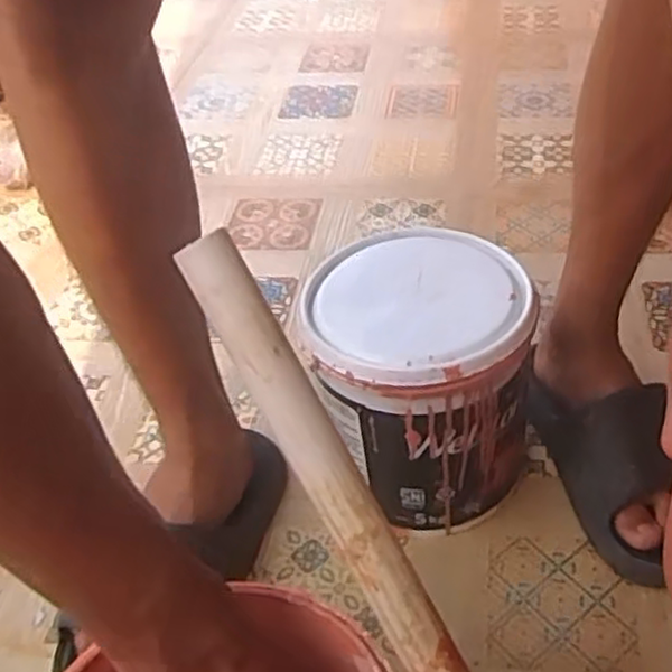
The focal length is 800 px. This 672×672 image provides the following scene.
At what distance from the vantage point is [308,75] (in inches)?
52.89

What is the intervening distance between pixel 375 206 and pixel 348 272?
1.350 feet

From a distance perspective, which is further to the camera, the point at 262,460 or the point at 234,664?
the point at 262,460

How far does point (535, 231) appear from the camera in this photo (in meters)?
0.93

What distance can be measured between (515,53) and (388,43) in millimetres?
227

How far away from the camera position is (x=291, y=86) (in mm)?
1317

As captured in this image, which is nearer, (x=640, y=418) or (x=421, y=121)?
(x=640, y=418)

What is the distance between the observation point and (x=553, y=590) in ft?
1.98

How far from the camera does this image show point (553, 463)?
2.254ft

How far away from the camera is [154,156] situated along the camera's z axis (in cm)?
48.5

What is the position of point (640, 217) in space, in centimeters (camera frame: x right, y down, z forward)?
(22.2, -8.5, 55.3)

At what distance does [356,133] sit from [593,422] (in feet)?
2.24

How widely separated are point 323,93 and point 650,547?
925 millimetres

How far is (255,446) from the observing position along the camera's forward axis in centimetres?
70.4

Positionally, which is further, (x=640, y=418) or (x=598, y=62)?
(x=640, y=418)

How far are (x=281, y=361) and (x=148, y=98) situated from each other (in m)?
0.23

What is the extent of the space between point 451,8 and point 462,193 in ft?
2.22

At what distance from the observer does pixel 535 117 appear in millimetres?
1158

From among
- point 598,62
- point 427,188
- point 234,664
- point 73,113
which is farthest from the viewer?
point 427,188

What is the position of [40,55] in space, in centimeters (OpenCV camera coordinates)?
(-13.7, -13.4, 40.1)

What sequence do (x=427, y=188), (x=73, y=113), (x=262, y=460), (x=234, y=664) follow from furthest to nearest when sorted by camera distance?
(x=427, y=188) → (x=262, y=460) → (x=73, y=113) → (x=234, y=664)

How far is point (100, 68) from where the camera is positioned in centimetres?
42.1

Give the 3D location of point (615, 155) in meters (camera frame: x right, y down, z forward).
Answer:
(0.191, -0.122, 0.520)
